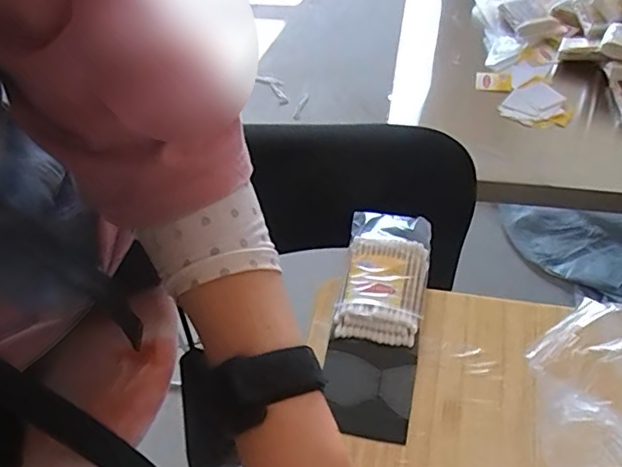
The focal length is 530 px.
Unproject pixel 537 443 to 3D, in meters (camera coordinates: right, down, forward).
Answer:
(0.137, 0.128, 0.321)

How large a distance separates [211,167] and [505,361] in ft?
0.760

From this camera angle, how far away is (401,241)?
1.341 feet

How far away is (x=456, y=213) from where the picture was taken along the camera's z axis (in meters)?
0.517

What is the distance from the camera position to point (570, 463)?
27.3cm

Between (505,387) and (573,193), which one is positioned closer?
(505,387)

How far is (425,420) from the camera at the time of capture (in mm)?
332

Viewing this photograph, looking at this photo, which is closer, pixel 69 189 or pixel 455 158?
pixel 69 189

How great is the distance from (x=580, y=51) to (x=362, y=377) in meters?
0.518

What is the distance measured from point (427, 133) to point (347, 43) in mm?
1277

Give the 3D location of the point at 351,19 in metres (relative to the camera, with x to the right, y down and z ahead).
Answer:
(0.132, -0.705, 1.743)

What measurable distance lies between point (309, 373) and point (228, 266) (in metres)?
0.071

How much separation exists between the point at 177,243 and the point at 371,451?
172mm

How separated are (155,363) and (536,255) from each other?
81.9 cm

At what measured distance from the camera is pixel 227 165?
0.302m

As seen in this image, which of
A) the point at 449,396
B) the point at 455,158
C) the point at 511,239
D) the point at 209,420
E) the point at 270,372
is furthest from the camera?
the point at 511,239

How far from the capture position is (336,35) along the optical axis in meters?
1.702

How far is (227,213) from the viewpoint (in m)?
0.293

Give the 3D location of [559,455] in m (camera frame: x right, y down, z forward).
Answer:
(0.127, 0.114, 0.270)

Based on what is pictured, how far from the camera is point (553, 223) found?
1.064 meters

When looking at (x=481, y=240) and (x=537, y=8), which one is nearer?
(x=537, y=8)

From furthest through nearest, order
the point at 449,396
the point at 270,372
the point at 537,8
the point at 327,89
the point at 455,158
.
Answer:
1. the point at 327,89
2. the point at 537,8
3. the point at 455,158
4. the point at 449,396
5. the point at 270,372

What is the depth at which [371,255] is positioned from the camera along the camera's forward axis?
0.402 metres
